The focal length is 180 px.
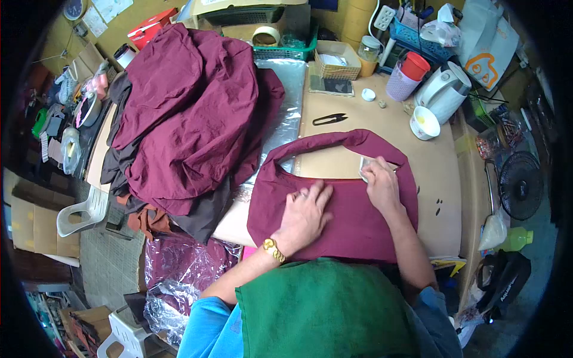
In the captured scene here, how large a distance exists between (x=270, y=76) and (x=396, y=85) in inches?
14.92

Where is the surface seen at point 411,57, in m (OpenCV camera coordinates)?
(0.360, -0.352, 0.330)

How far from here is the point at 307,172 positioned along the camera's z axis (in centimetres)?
42.9

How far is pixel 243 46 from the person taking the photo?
11.93 inches

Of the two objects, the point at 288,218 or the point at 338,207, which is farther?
the point at 338,207

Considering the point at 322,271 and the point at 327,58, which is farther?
the point at 327,58

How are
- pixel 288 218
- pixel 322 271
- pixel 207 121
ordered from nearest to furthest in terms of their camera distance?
pixel 322 271 < pixel 207 121 < pixel 288 218

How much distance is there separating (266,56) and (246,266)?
23.91 inches

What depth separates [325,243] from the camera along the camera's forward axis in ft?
1.22

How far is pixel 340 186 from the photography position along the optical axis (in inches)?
15.92

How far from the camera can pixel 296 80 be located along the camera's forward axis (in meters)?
0.47

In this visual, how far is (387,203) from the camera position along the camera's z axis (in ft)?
1.03

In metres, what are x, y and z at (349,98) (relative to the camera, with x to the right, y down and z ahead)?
(0.194, -0.248, 0.479)

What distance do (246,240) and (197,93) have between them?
0.33 metres

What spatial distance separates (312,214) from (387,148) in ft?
0.84

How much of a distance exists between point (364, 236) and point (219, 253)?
0.41m

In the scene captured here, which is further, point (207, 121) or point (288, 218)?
point (288, 218)

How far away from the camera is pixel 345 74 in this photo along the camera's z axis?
473 millimetres

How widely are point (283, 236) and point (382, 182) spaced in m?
0.22

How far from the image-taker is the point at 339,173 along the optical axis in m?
0.42

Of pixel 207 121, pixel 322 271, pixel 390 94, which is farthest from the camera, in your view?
pixel 390 94

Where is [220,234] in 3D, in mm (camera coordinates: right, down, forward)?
(-150, 123, 401)

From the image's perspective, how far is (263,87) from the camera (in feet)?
1.20
